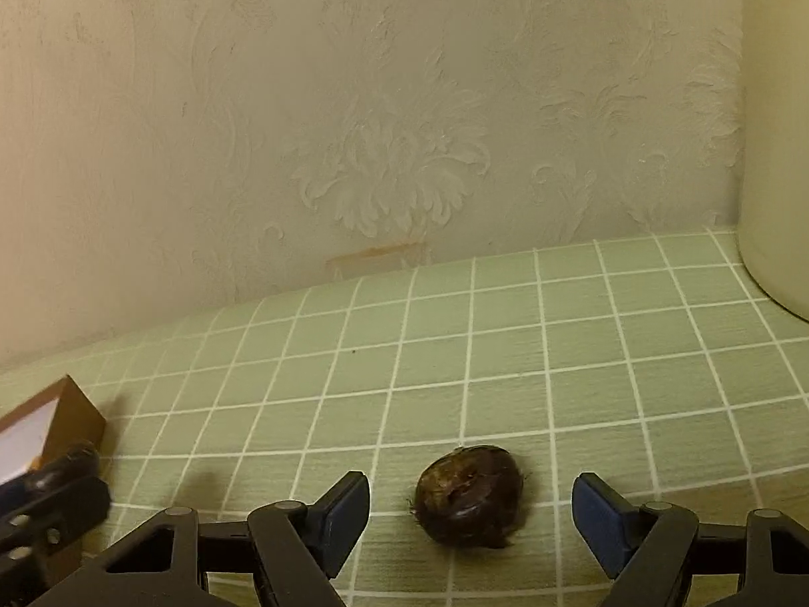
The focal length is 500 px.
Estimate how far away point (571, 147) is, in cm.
28.1
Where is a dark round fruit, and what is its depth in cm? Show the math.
Location: (465, 502)
Edges: (415, 489), (519, 501)
Span in pixels = √((519 − 415)² + (501 − 489)²) = 105 px
Physical span ≈ 3.6 cm
Distance = focal length × physical span / span in pixels = 500 × 3.6 / 105 = 17.1 cm
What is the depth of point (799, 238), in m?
0.190
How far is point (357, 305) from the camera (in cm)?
29.7
